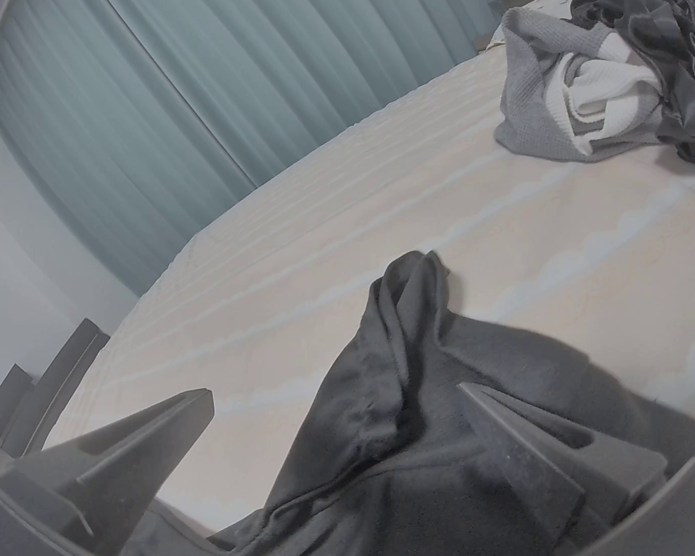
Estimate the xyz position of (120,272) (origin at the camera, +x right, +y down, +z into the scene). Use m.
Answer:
(-1.938, -0.019, 1.776)

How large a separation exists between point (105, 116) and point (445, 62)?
1898mm

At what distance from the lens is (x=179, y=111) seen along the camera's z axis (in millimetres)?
1061

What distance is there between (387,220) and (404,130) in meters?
0.313

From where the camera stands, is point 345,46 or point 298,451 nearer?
point 298,451

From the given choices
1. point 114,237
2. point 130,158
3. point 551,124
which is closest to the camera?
point 551,124

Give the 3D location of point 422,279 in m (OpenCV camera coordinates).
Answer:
(0.039, 0.001, 0.135)

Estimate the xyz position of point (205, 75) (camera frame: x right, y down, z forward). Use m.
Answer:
(-0.684, -0.986, 0.962)

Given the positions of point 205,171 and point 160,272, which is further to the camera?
point 160,272

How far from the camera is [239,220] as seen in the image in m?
0.738

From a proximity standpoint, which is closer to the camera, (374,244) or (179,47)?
(374,244)

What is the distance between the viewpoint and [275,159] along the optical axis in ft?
4.137

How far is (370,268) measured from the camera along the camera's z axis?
0.208 meters

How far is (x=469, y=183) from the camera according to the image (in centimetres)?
21.5

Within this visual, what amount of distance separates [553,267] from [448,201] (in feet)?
0.371

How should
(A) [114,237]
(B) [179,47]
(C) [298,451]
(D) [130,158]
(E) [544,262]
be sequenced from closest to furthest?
1. (C) [298,451]
2. (E) [544,262]
3. (B) [179,47]
4. (D) [130,158]
5. (A) [114,237]

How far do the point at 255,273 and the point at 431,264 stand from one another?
252 millimetres

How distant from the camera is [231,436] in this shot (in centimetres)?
15.6

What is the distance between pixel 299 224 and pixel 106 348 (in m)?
0.795

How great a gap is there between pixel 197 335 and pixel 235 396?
158 mm

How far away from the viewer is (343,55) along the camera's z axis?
952 millimetres

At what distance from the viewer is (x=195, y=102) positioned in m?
1.039

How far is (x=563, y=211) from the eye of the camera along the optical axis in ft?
0.452
